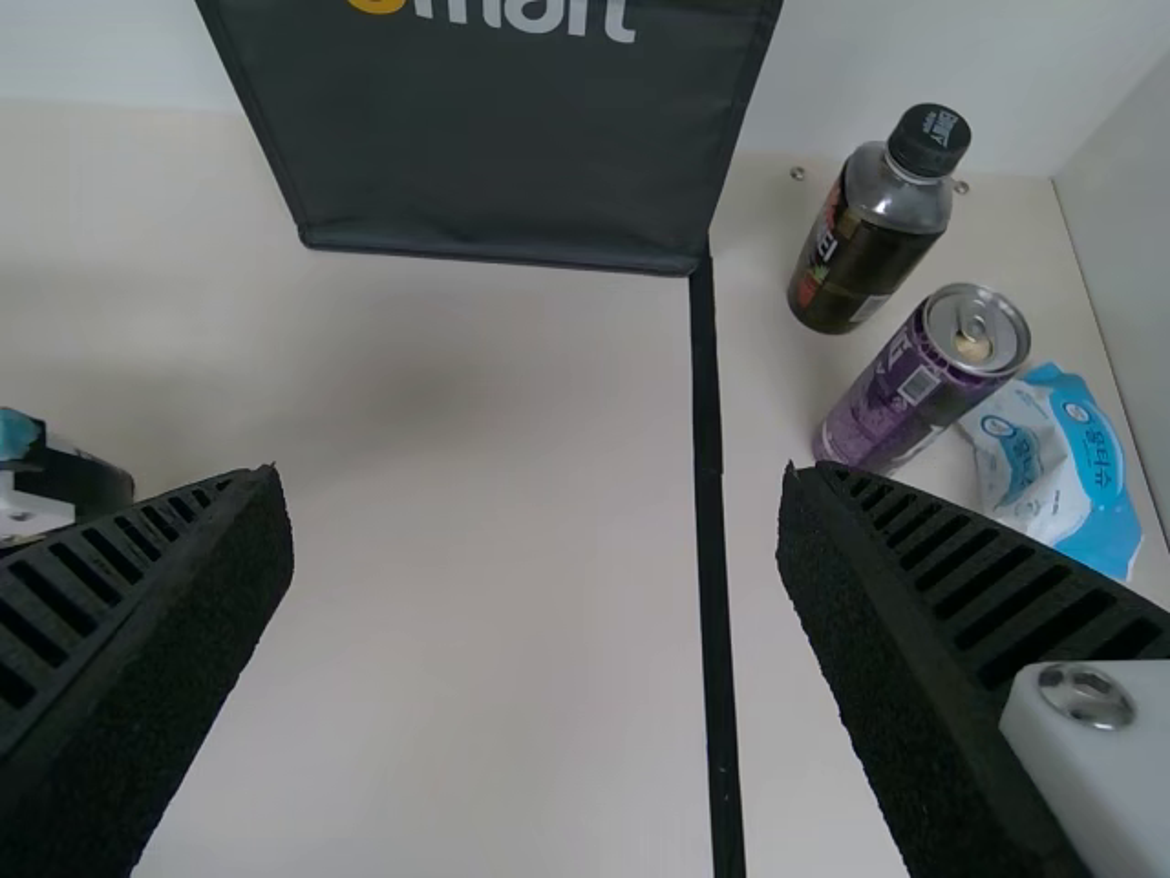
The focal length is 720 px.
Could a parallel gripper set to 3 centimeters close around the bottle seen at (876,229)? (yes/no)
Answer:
no
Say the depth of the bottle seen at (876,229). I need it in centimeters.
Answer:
43.0 centimeters
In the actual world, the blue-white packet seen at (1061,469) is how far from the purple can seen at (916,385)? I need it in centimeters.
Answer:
13.2 centimeters
